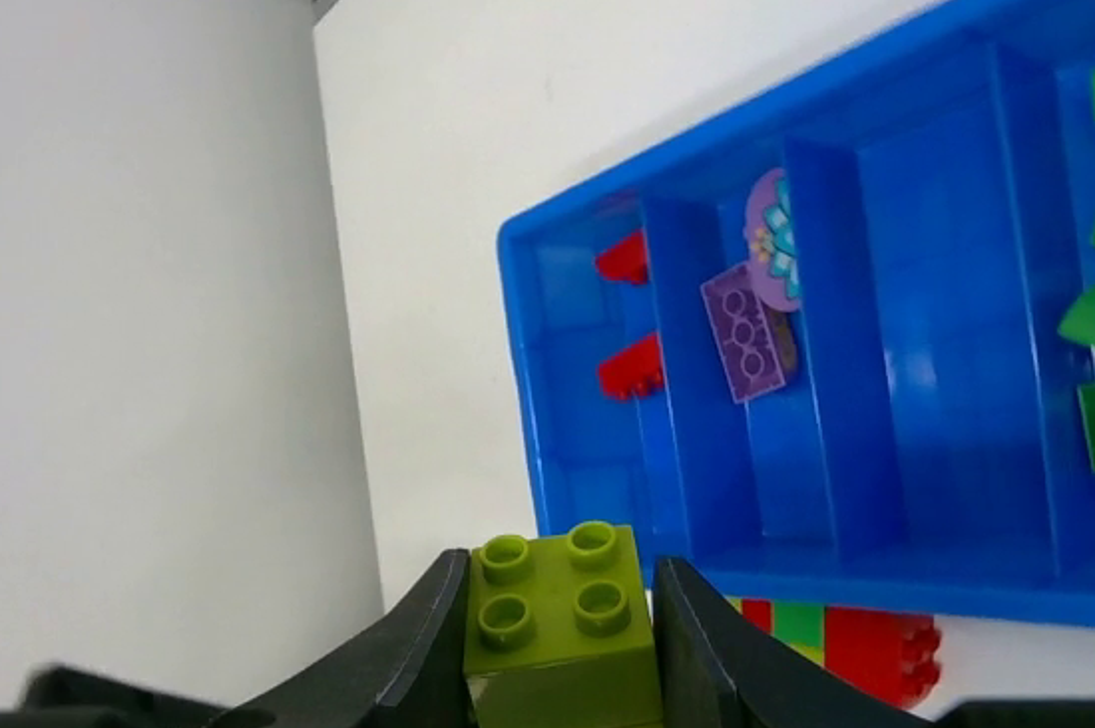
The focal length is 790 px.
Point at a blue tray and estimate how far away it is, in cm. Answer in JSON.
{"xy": [914, 478], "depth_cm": 34.9}
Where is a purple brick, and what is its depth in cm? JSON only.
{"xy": [755, 341], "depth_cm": 38.0}
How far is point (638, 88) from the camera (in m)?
0.449
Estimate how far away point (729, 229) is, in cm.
40.8
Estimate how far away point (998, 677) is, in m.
0.337
